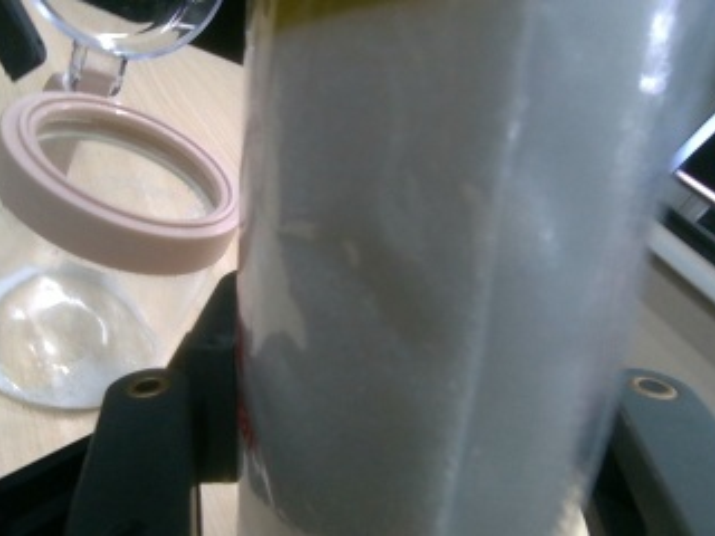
[request] I'd like the distance from the camera to the point at x=79, y=300. Roughly is fine.
[reply] Approximately 15 centimeters
[request] I'd like the distance from the camera to the point at x=16, y=302. Roughly is fine.
[reply] Approximately 15 centimeters
[request] I'd like the distance from the camera to the point at x=164, y=432. Roughly is fine.
[reply] Approximately 6 centimeters
[request] I'd like the distance from the camera to the point at x=170, y=204. Roughly is fine.
[reply] Approximately 18 centimeters
[request] I'd like the distance from the camera to the point at x=10, y=316. Roughly is fine.
[reply] Approximately 16 centimeters
